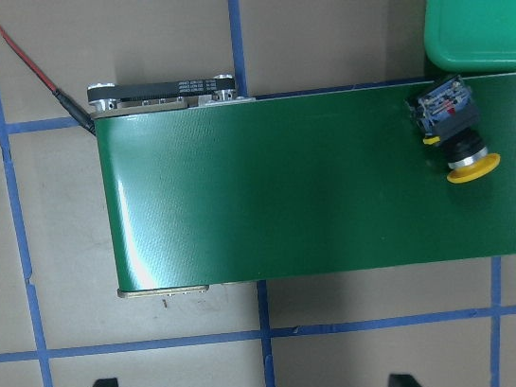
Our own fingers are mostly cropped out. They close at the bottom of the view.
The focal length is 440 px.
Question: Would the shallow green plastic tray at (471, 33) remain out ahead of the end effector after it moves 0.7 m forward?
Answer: No.

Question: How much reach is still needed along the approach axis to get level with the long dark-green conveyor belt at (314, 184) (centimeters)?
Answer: 21.3

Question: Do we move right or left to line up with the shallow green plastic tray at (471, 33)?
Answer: right

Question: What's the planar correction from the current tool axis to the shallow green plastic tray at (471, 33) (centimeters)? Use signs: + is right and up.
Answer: (22.2, 21.0)

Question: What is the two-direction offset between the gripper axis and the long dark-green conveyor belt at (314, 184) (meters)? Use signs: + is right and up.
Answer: (0.068, 0.071)

